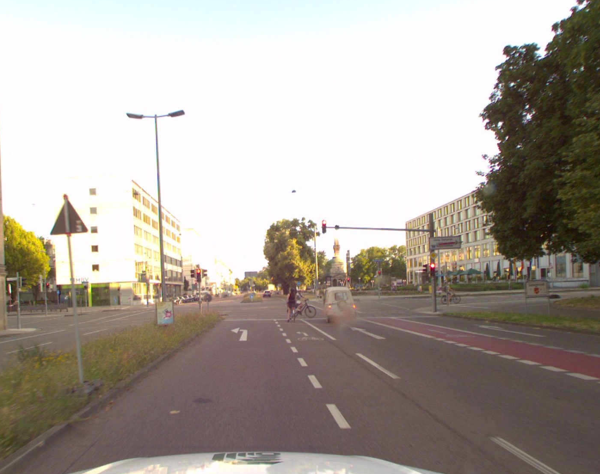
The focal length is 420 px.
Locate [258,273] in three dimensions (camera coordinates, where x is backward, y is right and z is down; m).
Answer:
(-64.90, -6.96, 5.68)

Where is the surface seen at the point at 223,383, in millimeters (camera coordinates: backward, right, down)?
(-6687, -1314, 2424)

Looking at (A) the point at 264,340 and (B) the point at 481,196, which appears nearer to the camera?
(A) the point at 264,340

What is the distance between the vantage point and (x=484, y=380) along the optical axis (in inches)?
285

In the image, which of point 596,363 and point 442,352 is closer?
point 596,363

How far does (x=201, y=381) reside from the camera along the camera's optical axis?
6.70 meters

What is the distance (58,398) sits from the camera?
15.7 ft

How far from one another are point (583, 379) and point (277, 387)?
16.4 ft

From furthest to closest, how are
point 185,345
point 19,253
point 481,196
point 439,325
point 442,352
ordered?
point 19,253
point 481,196
point 439,325
point 185,345
point 442,352

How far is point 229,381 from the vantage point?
6830mm

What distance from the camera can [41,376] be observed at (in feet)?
19.4

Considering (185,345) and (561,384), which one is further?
(185,345)

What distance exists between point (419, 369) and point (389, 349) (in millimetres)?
2756

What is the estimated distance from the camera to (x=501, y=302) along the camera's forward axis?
34358 mm

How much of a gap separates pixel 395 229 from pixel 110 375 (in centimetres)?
2438

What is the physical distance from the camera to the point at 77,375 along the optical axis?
5766mm

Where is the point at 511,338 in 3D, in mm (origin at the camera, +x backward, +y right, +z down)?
(-13090, 6123, 3041)

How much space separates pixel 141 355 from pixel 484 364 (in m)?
6.92

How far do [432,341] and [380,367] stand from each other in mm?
4731

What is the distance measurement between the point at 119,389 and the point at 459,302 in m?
35.6

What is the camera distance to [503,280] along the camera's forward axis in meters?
85.9

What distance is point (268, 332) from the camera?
15.3 metres

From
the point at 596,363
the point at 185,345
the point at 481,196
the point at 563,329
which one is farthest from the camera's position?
the point at 481,196
